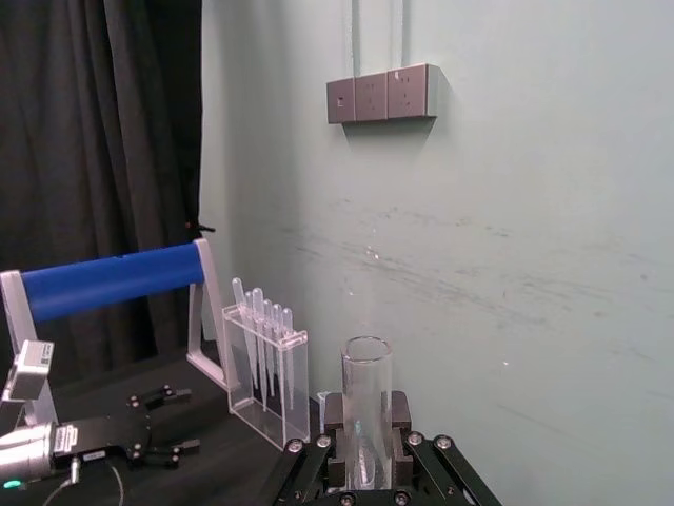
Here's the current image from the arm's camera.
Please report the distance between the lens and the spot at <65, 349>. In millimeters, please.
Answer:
1131
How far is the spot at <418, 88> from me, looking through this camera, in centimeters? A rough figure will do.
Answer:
71
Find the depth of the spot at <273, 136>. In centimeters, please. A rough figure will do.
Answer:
113
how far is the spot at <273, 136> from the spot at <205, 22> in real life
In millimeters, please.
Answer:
487
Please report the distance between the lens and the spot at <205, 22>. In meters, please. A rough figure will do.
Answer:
1.27
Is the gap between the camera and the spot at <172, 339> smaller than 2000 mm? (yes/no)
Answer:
yes
